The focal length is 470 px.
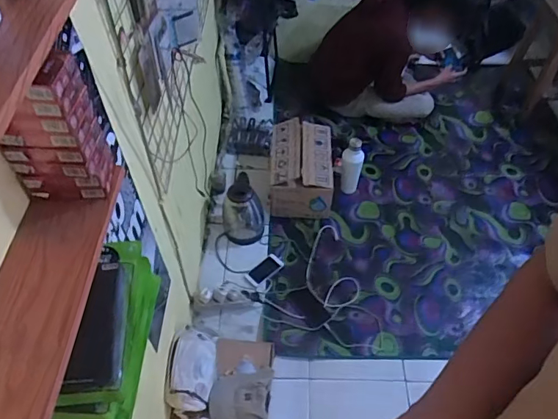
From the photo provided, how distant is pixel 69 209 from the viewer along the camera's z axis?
57.0 cm

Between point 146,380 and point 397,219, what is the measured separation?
42.78 inches

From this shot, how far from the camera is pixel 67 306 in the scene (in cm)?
49.2

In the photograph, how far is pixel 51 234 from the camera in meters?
0.548

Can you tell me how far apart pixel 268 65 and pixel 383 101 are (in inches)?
21.95

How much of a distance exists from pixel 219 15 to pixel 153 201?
104.1 cm

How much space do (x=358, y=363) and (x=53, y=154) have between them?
3.897ft

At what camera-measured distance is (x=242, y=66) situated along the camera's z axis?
2085mm

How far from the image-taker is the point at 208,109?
1.982 m

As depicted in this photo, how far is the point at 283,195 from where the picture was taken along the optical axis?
1.730 meters

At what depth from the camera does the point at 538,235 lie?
69.38 inches

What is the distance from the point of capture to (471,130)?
2210mm

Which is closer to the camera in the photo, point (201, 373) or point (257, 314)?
point (201, 373)

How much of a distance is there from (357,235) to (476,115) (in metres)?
0.992

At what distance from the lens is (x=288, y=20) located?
215.1cm

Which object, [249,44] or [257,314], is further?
[249,44]

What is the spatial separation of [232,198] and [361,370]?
0.699 metres

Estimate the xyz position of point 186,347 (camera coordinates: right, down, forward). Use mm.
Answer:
(-254, 378, 1287)

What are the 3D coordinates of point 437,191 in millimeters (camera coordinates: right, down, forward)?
(658, -74, 1938)

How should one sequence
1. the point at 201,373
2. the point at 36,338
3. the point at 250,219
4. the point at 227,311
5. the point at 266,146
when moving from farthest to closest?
the point at 266,146 > the point at 250,219 > the point at 227,311 > the point at 201,373 > the point at 36,338

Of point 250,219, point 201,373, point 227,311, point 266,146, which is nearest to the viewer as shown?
point 201,373

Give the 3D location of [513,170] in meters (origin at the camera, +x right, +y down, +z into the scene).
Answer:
(1.009, -0.168, 2.009)
